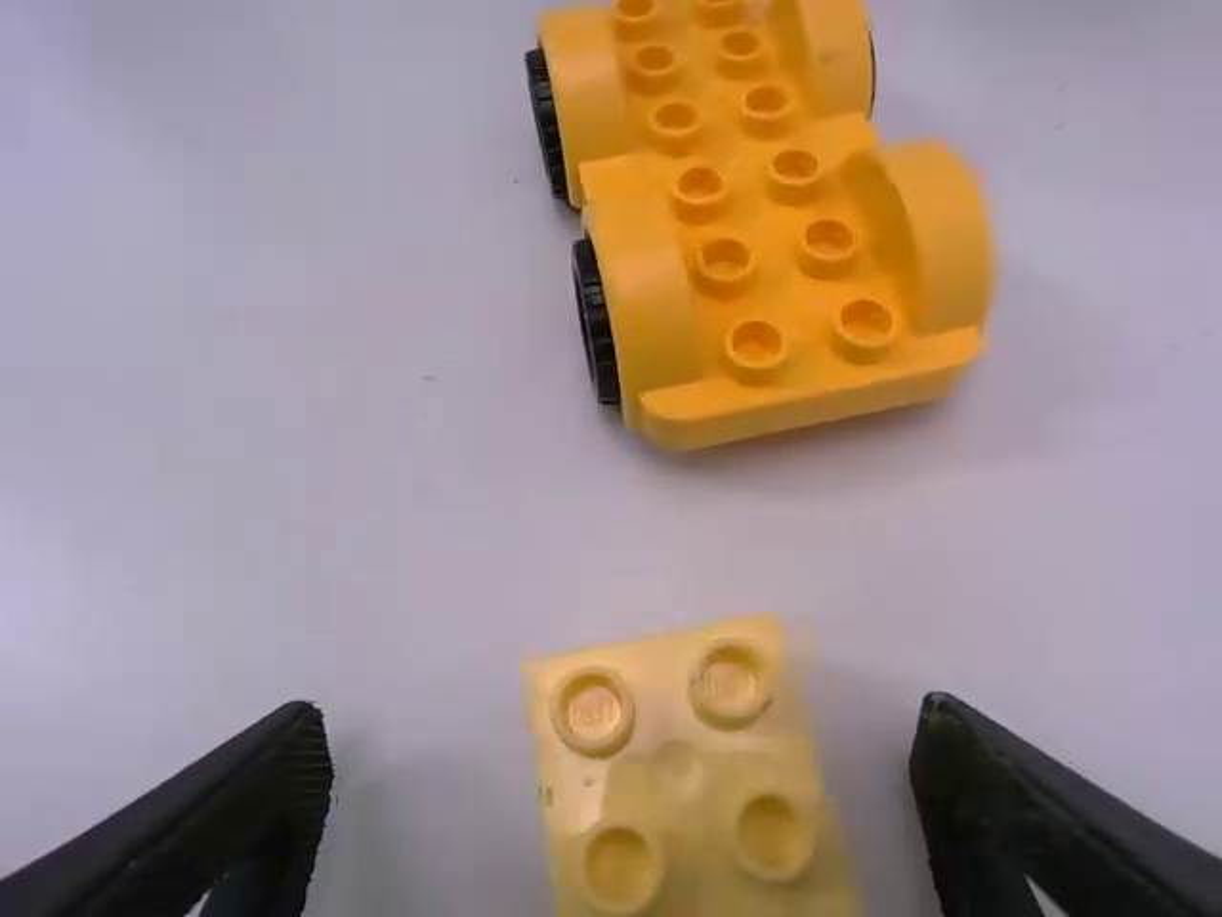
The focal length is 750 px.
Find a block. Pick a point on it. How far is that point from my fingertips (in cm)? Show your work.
Where the fingertips would meet: at (618, 742), depth: about 9.5 cm
Block: at (684, 803), depth: about 8.3 cm
Ahead = object depth - fingertip depth = 8.3 - 9.5 = -1.2 cm
Right of the fingertips: about 0.7 cm
Down from the fingertips: about 0.3 cm
Distance = sqrt(ahead^2 + right^2 + down^2) = sqrt((-1.2)^2 + 0.7^2 + 0.3^2) = 1.4 cm
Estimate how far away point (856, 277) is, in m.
0.113
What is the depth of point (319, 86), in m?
0.173
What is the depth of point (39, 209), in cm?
16.0
